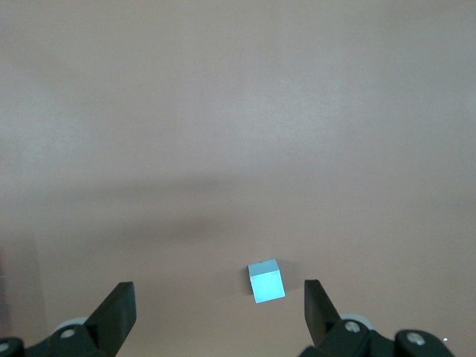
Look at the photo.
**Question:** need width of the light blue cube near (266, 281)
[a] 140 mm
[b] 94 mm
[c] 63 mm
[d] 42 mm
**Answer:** c

